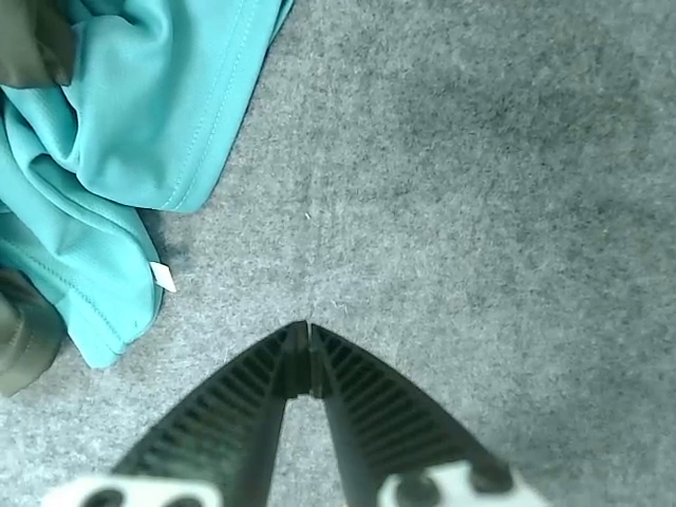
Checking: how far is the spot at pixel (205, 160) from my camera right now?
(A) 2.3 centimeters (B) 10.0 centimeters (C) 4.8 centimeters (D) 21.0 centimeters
(D) 21.0 centimeters
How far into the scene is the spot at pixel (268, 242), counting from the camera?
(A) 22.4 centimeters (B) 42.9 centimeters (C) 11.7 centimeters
(A) 22.4 centimeters
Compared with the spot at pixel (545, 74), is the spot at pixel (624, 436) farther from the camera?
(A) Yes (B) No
(A) Yes
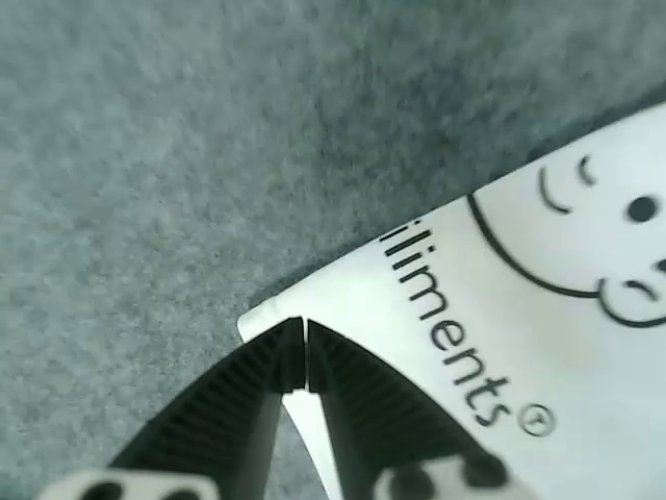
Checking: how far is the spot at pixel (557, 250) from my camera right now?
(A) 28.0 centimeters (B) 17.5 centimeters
(B) 17.5 centimeters
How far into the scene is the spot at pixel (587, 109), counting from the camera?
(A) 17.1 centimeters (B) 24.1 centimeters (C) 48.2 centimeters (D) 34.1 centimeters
(A) 17.1 centimeters
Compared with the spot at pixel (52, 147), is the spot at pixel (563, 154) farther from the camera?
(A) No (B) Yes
(A) No
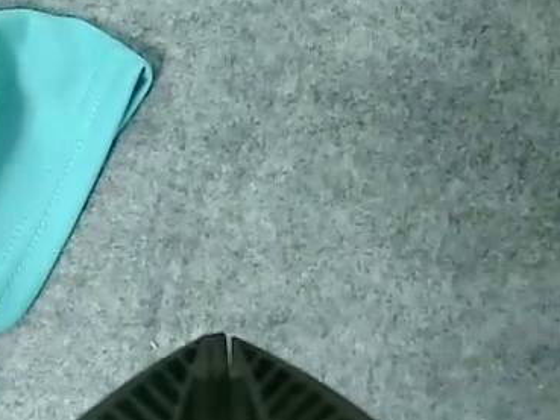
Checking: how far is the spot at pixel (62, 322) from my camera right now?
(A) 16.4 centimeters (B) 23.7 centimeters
(B) 23.7 centimeters
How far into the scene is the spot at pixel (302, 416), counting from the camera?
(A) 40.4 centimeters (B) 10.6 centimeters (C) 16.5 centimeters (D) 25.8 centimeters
(B) 10.6 centimeters
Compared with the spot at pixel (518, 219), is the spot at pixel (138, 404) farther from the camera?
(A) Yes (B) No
(B) No
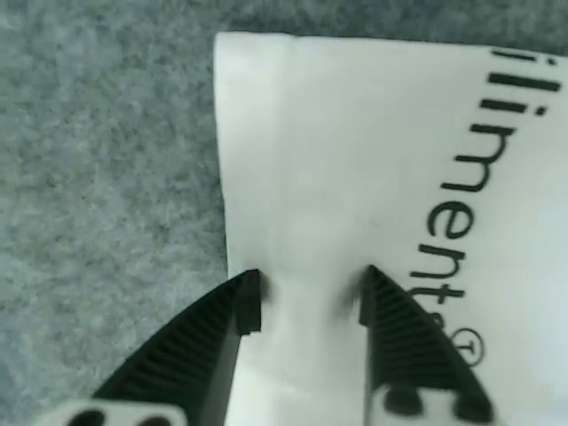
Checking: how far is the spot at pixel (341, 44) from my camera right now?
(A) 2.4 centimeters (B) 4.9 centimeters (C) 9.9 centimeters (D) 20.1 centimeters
(C) 9.9 centimeters
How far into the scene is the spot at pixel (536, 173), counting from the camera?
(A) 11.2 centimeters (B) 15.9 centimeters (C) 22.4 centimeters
(A) 11.2 centimeters
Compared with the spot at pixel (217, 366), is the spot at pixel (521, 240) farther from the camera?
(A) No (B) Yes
(B) Yes
